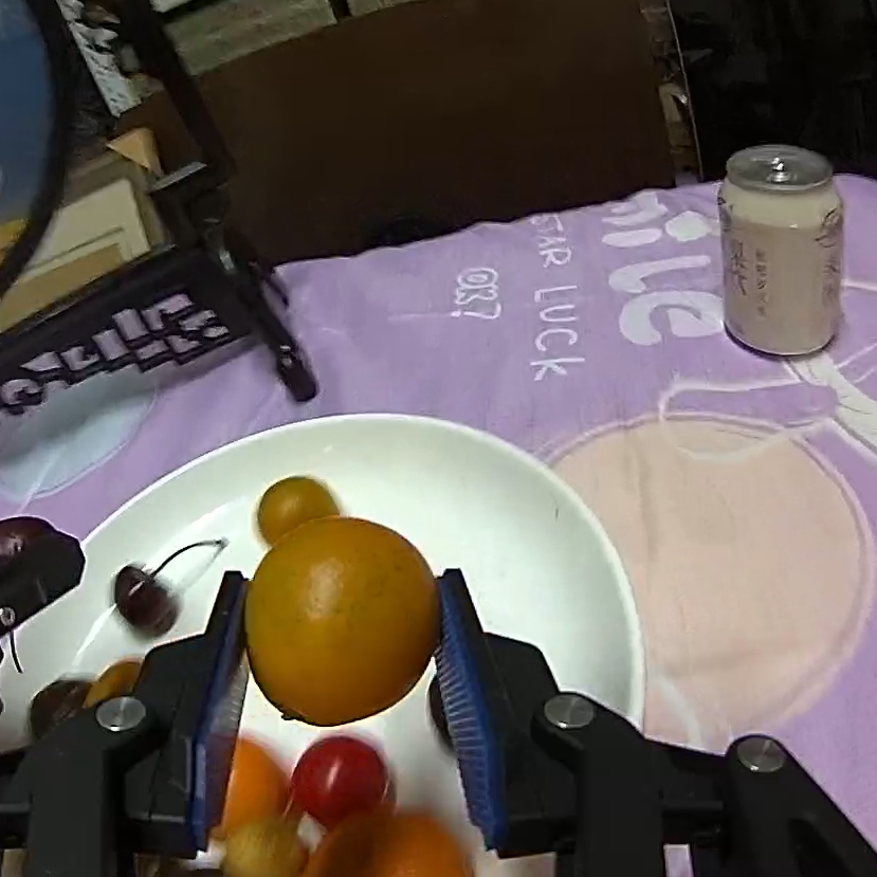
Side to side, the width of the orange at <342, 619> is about 3.3cm.
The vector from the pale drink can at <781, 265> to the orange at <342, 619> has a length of 25.9cm.
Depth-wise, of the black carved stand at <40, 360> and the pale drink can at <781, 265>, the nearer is the pale drink can.
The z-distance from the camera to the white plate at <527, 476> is 23.4cm.
